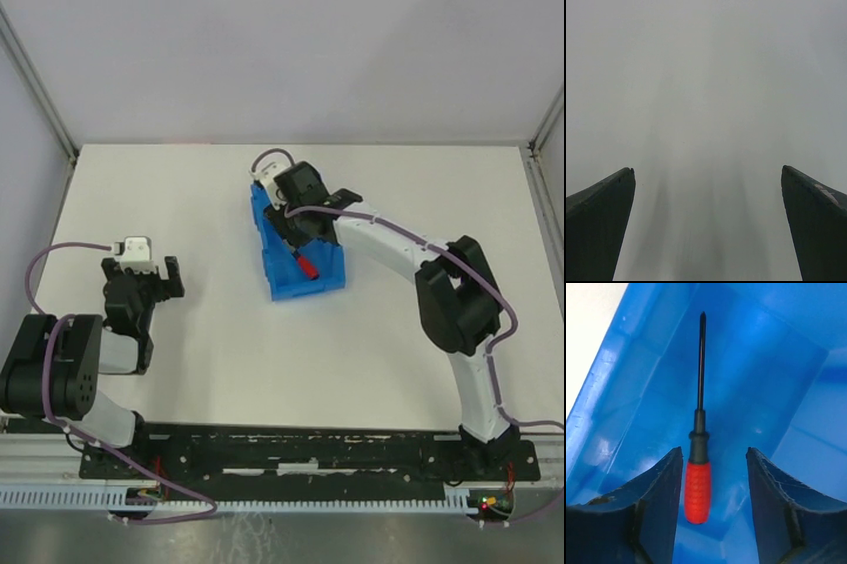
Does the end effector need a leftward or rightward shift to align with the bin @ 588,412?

Left

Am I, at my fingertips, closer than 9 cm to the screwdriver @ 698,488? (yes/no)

Yes

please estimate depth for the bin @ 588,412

~10.6 cm

